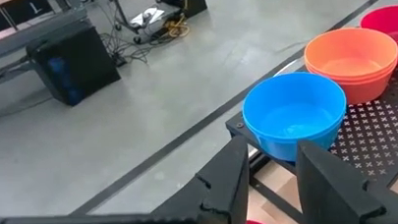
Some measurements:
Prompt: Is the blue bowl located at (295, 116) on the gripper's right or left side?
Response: right

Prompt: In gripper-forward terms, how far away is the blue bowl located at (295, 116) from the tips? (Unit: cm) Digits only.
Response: 27.8

